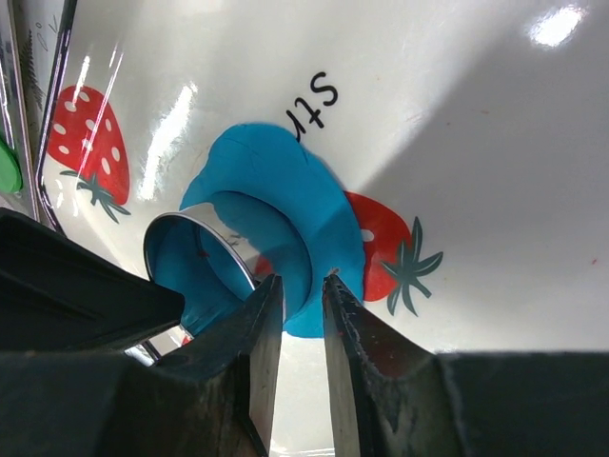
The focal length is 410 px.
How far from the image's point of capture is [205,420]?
5.0cm

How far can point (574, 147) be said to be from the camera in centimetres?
10.5

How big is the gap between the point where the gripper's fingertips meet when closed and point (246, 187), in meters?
0.052

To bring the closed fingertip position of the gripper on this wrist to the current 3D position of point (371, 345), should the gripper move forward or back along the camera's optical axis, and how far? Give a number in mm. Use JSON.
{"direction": "back", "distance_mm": 67}

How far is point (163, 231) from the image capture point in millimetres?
187

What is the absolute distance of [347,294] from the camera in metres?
0.120

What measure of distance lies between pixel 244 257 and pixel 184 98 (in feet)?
0.248

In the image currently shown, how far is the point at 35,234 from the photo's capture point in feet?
0.531

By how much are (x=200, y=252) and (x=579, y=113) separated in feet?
0.542

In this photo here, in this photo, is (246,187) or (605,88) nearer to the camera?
(605,88)

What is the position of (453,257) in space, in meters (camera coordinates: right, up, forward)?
(0.050, -0.010, 0.137)

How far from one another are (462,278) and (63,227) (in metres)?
0.285

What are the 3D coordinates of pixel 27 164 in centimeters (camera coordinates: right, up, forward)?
(-20.2, 4.7, 29.6)

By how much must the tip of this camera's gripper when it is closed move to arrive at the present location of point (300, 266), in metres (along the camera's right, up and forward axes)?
(-0.001, 0.004, 0.022)

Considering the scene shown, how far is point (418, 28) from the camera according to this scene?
0.113m

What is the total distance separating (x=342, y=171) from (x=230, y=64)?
58 mm

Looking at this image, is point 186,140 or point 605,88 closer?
point 605,88

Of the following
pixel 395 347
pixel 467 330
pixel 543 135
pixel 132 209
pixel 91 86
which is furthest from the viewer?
pixel 132 209

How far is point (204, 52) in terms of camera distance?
15.9cm

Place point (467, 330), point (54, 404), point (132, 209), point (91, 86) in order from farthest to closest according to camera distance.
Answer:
point (132, 209)
point (91, 86)
point (467, 330)
point (54, 404)

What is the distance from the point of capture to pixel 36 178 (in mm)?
290

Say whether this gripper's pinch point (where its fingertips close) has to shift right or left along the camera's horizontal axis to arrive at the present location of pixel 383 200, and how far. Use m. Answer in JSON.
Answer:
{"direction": "right", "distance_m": 0.029}

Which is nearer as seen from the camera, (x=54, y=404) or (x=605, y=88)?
(x=54, y=404)

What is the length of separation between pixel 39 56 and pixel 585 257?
277 millimetres

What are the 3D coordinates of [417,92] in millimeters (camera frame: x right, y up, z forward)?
(33, 40, 121)

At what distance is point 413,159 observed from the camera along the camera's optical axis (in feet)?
0.428

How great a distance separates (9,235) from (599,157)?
0.200 metres
